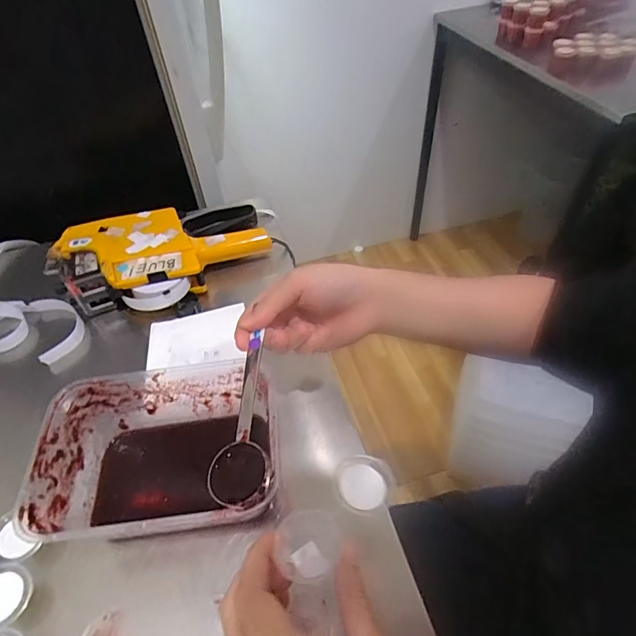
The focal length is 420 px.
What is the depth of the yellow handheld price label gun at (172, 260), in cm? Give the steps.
Opposite edges: (44, 274), (271, 237)
Real size ≈ 27.1 cm
Size in pixels = sqrt((271 - 44)^2 + (274 - 237)^2) = 230 px
Distance = focal length * real size / size in pixels = 420 * 27.1 / 230 = 49.5 cm
